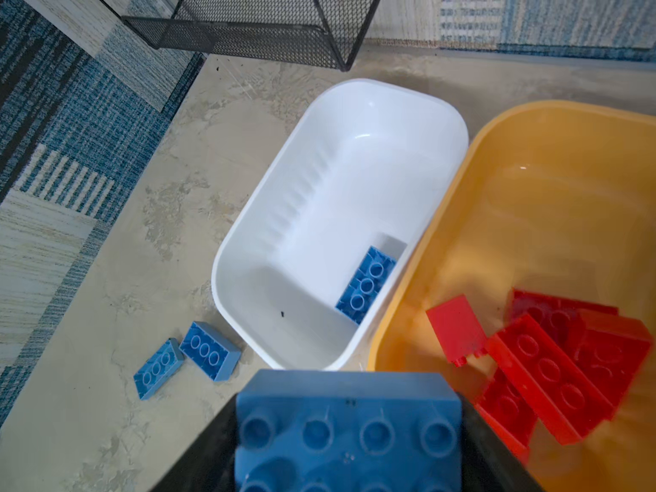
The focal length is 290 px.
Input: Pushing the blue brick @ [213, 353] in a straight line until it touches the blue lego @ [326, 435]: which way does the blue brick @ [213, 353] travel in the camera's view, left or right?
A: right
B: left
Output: A: right
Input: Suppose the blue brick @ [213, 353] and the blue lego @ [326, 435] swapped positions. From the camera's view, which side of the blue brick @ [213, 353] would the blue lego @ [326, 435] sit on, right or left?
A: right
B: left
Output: B: left
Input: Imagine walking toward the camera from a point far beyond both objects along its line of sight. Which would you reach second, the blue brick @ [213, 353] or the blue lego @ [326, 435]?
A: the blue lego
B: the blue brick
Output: A: the blue lego
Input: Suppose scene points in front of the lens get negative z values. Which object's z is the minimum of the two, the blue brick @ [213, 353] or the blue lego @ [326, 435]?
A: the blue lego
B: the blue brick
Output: B: the blue brick
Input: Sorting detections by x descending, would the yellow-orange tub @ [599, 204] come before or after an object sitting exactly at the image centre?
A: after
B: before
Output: B: before
